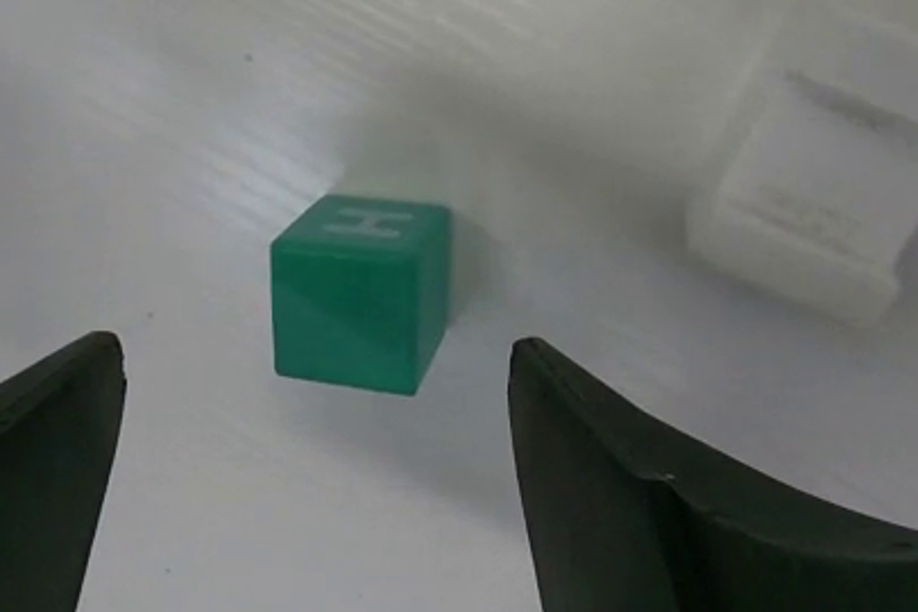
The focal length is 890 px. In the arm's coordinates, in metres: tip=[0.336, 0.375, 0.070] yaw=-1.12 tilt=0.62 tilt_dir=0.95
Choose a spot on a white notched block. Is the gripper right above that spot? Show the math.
White notched block: pixel (857, 125)
Where the gripper would land: (352, 310)
Offset right in the image: about 0.081 m
Offset up in the image: about 0.039 m
Image right, in the arm's axes = (cos(yaw), sin(yaw)) = (cos(-1.12), sin(-1.12)) = (0.436, -0.900)
Image up, in the arm's axes = (-sin(yaw), cos(yaw)) = (0.900, 0.436)
Move = offset right * image right + offset up * image up = 0.081 * (0.436, -0.900) + 0.039 * (0.900, 0.436) = (0.070, -0.056) m
Target = tip + move = (0.336, 0.375) + (0.070, -0.056) = (0.406, 0.319) m
Length of the move = sqrt(0.070^2 + (-0.056)^2) = 0.090 m
Lined up (within 0.02 m)? 0.090 >= 0.02, so no
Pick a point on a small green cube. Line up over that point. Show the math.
Small green cube: pixel (359, 266)
Where the gripper would land: (352, 310)
Offset right in the image: about 0.001 m
Offset up in the image: about 0.009 m
Image right, in the arm's axes = (cos(yaw), sin(yaw)) = (cos(-1.12), sin(-1.12)) = (0.436, -0.900)
Image up, in the arm's axes = (-sin(yaw), cos(yaw)) = (0.900, 0.436)
Move = offset right * image right + offset up * image up = 0.001 * (0.436, -0.900) + 0.009 * (0.900, 0.436) = (0.009, 0.003) m
Target = tip + move = (0.336, 0.375) + (0.009, 0.003) = (0.345, 0.378) m
Length of the move = sqrt(0.009^2 + 0.003^2) = 0.009 m
Lined up before the move (within 0.02 m)? 0.009 < 0.02, so yes
